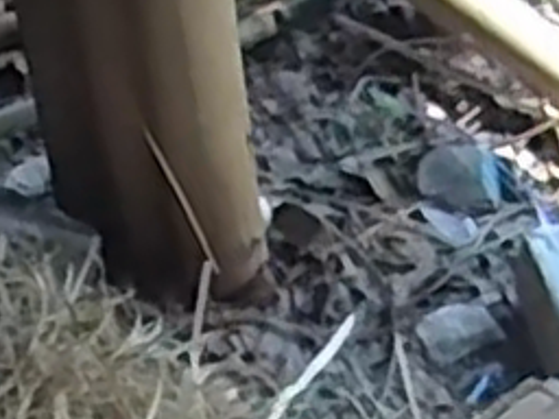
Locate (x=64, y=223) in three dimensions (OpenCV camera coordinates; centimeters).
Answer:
(-21.4, 1.4, 132.9)

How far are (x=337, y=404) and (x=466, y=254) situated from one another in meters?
0.250

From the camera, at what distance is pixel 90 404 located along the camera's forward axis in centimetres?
105.7

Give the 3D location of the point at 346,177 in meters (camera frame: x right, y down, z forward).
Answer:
(0.073, -0.034, 1.498)

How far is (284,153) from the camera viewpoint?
1.543 metres

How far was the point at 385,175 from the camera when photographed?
4.910 ft

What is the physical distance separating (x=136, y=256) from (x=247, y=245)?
0.435ft

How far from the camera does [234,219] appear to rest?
1.287m

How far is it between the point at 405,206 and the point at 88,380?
49.0 cm

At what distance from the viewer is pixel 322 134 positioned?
1.559 meters

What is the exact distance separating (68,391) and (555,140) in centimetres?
70.0

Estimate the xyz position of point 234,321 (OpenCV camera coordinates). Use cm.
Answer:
(-4.4, 10.9, 130.1)

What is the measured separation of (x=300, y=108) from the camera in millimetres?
1609

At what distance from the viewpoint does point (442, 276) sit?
4.513ft

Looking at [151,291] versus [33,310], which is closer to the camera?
[33,310]

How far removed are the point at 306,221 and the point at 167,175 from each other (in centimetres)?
21.2

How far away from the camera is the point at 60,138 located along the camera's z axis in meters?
1.380

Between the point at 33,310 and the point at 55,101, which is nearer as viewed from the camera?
the point at 33,310

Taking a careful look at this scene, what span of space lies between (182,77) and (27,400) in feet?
1.098

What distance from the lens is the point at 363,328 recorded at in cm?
131.4
